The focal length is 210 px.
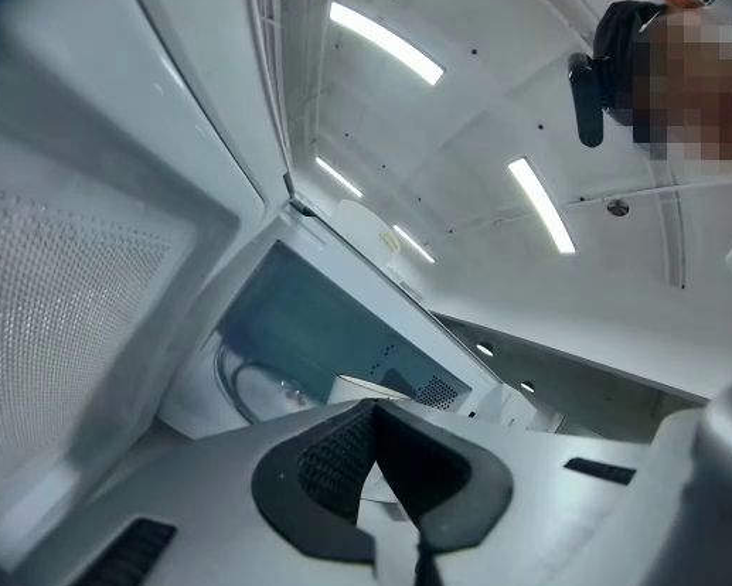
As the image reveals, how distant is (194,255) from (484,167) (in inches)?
144.05

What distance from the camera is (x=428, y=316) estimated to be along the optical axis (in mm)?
201

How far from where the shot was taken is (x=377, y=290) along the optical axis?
0.183m

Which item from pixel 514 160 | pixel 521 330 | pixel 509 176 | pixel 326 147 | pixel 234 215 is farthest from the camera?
pixel 326 147

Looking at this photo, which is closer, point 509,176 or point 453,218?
point 509,176

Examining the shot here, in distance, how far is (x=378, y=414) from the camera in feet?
0.314

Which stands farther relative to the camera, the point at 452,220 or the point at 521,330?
the point at 452,220

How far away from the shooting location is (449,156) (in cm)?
294.7

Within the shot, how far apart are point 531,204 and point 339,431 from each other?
12.391ft

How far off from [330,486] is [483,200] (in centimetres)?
410.0

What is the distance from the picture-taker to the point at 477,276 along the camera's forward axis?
450.4 cm

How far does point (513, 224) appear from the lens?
10.223 ft

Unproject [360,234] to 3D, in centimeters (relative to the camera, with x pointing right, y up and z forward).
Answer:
(-0.6, 6.2, 22.2)

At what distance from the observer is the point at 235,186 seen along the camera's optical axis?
7.5cm

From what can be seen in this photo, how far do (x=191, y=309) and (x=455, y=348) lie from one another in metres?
0.235

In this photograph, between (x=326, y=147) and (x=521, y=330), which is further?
(x=326, y=147)

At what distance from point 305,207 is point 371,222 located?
3.31 inches

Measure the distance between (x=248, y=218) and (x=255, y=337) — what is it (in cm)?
28.6

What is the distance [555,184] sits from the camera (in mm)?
2005

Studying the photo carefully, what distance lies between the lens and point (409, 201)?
472.0 centimetres

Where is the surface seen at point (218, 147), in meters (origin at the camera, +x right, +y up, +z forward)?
(-0.047, 0.046, 0.053)

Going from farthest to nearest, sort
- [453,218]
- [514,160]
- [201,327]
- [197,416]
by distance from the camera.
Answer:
1. [453,218]
2. [514,160]
3. [197,416]
4. [201,327]

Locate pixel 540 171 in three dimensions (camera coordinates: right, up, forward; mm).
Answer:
(2203, 1576, 2050)
